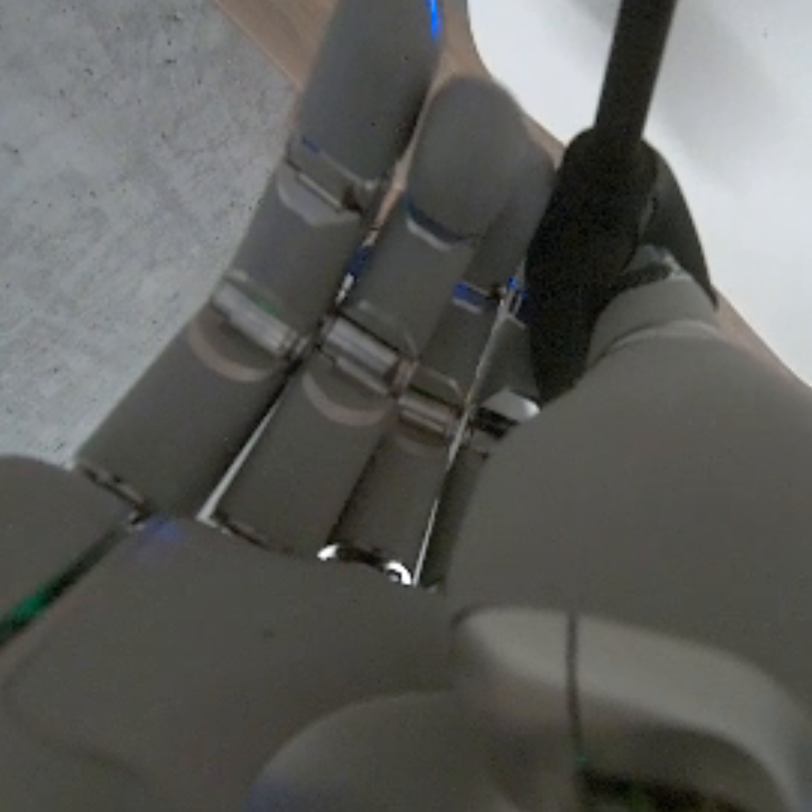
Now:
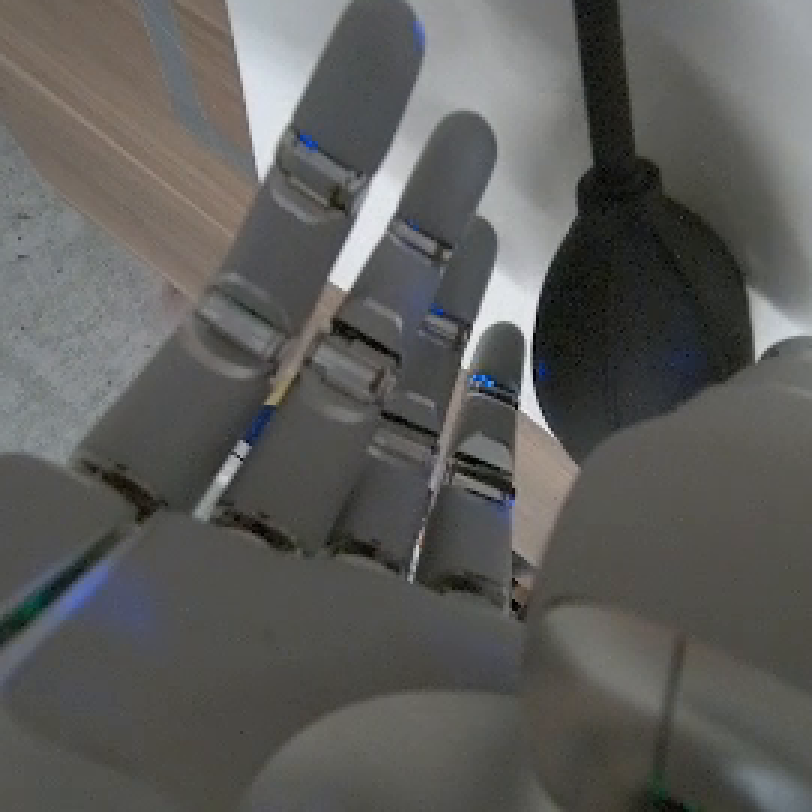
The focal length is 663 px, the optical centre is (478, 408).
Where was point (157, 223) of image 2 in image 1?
[312, 34]
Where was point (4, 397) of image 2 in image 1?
[142, 203]
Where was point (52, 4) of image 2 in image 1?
out of view
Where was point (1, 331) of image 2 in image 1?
[145, 136]
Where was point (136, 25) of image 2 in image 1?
out of view
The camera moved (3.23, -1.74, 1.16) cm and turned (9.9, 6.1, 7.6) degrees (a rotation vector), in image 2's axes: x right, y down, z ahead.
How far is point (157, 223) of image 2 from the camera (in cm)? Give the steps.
In image 1: (312, 34)
Lens distortion: small, but non-square pixels can throw off triangulation
Depth ≈ 43.5 cm
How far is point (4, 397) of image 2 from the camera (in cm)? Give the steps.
In image 1: (142, 203)
Lens distortion: small, but non-square pixels can throw off triangulation
Depth ≈ 66.7 cm
